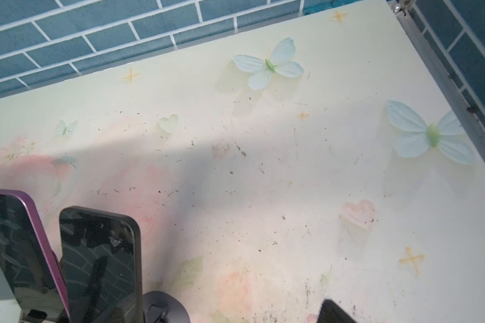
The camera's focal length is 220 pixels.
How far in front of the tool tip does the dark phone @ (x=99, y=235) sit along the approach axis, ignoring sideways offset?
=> 0.066 m
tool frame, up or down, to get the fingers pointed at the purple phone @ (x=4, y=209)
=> Down
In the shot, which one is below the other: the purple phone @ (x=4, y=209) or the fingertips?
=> The fingertips
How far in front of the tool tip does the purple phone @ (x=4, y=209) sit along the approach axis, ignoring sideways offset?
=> 0.111 m
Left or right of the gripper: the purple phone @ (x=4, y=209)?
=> Left
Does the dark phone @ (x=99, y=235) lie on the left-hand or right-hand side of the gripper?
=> Left
